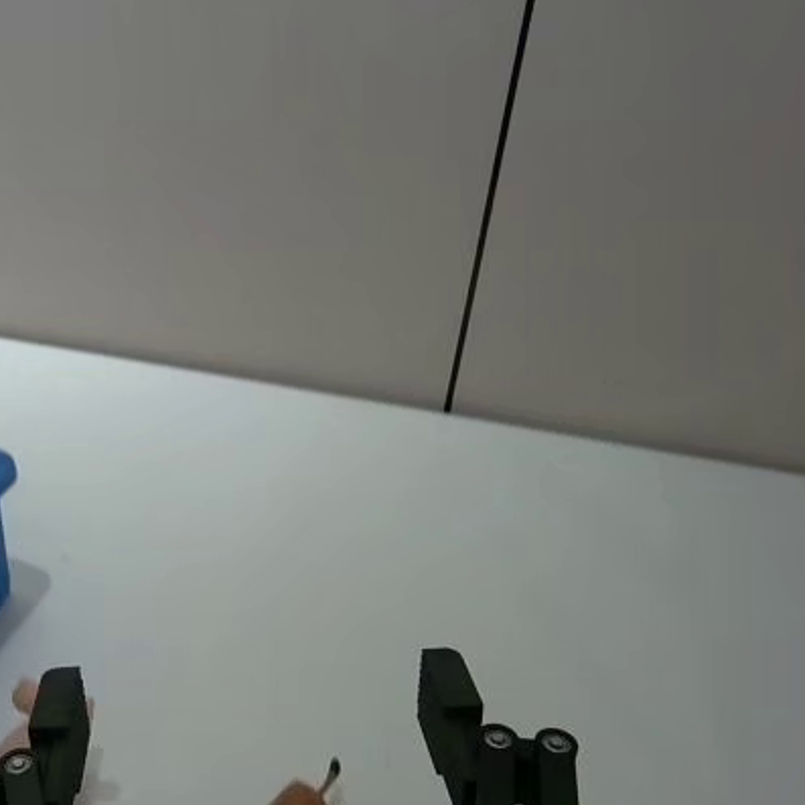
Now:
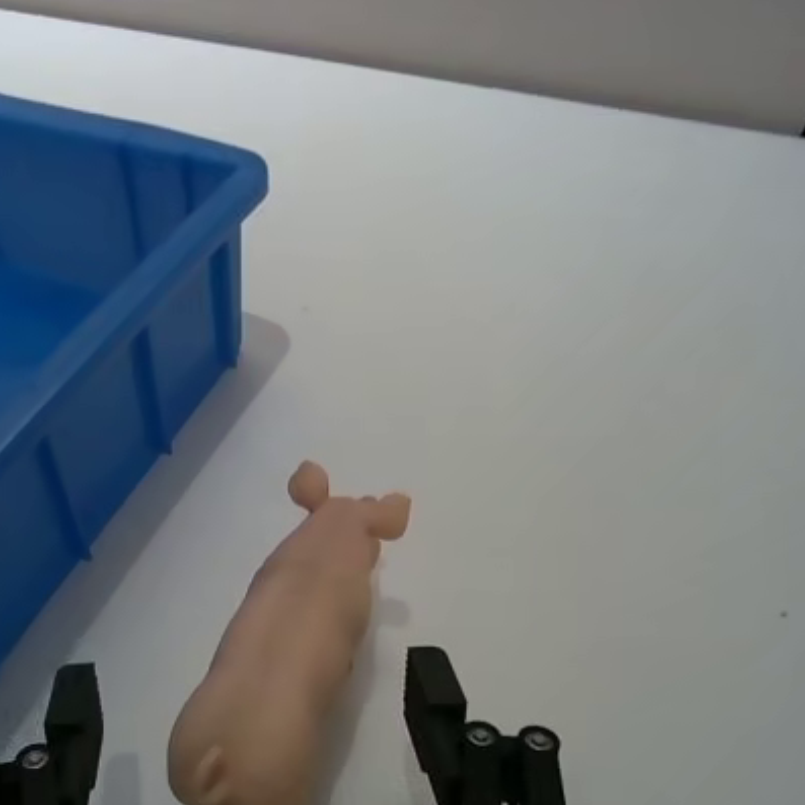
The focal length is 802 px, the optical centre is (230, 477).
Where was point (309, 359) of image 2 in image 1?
[63, 596]
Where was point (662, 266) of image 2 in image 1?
[332, 510]
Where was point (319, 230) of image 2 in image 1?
[82, 492]
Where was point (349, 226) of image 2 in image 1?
[106, 488]
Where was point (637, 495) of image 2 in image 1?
[297, 683]
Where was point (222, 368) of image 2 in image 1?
out of view
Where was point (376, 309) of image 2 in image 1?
[119, 553]
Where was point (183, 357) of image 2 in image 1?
out of view
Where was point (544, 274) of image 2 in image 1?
[248, 520]
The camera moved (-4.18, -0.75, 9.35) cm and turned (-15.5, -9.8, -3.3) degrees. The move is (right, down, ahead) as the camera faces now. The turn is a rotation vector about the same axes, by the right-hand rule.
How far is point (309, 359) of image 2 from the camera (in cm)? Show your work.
In image 1: (63, 596)
Lens distortion: small
Corrected for the turn = (63, 596) rotated by (15.5, 9.8, 3.3) degrees = (203, 371)
Parallax in x = 203 - 309 = -106 px
Pixels from centre = 203 - 230 = -27 px
Depth = (focal length * move right - pixels from centre * move ahead) / parallax = (802 * (-4.18) - (-27) * 9.35) / (-106) = (-3352.36 - (-252.45)) / (-106) = -3099.91 / (-106) = 29.2 cm
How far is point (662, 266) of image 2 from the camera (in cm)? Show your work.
In image 1: (332, 510)
Lens distortion: small
Corrected for the turn = (332, 510) rotated by (15.5, 9.8, 3.3) degrees = (486, 297)
Parallax in x = 486 - 662 = -176 px
Pixels from centre = 486 - 230 = 256 px
Depth = (focal length * move right - pixels from centre * move ahead) / parallax = (802 * (-4.18) - 256 * 9.35) / (-176) = (-3352.36 - 2393.6) / (-176) = -5745.96 / (-176) = 32.6 cm
